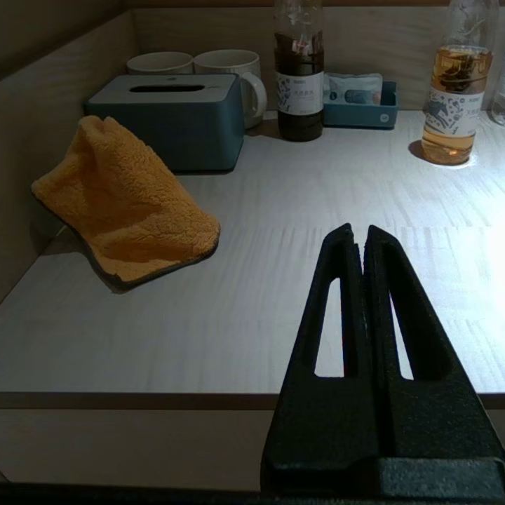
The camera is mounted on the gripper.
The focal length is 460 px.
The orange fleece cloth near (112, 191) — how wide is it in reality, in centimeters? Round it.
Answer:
14 cm.
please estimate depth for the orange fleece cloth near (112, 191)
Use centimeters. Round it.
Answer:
40 cm.
